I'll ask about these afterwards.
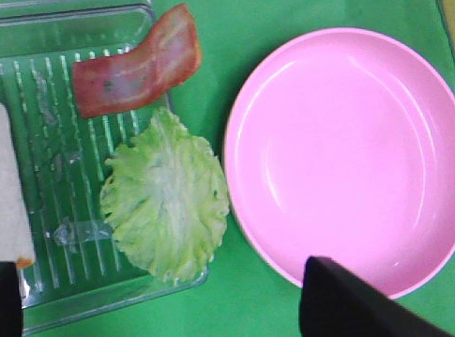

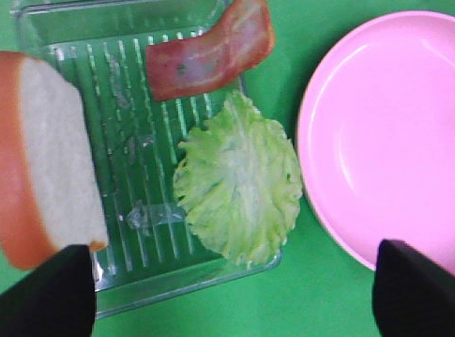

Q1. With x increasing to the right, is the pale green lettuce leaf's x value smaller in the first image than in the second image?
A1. Yes

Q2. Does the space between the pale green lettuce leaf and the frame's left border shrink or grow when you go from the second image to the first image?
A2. Shrink

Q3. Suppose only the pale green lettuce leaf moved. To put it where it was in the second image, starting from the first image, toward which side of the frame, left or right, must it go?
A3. Right

